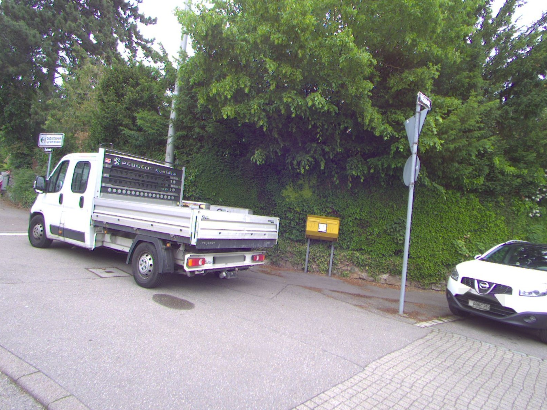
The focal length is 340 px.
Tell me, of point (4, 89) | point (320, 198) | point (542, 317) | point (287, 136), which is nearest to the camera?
point (542, 317)

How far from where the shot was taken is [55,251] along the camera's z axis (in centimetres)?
773

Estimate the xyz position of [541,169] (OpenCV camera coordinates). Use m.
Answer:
(7.31, -0.93, 8.89)

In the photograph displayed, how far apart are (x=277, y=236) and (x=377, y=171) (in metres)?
3.45

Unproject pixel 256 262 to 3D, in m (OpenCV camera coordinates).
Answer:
(-0.31, 1.06, 6.40)

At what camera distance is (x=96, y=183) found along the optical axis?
6501 millimetres

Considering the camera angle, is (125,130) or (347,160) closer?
(347,160)

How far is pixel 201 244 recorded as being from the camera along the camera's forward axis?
5027 millimetres

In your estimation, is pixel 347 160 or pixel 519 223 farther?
pixel 519 223

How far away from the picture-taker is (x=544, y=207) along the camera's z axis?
31.6 ft

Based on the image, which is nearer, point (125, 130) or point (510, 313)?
point (510, 313)

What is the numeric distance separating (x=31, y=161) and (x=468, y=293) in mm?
19333

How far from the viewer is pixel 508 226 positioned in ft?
29.8

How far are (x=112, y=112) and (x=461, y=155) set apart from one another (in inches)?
389

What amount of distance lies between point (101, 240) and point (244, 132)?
13.5 ft

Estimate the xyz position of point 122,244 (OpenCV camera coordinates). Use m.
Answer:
(-2.85, 0.73, 6.52)

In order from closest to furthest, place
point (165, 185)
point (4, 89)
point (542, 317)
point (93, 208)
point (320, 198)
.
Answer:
point (542, 317) → point (93, 208) → point (165, 185) → point (320, 198) → point (4, 89)

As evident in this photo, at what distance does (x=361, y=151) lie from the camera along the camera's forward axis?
9282 mm

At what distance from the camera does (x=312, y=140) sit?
860cm

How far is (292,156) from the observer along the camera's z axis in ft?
26.4

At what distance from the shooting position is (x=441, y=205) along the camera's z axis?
8651mm

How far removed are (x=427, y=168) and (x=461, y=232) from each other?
2.00 m

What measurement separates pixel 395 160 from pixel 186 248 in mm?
5048
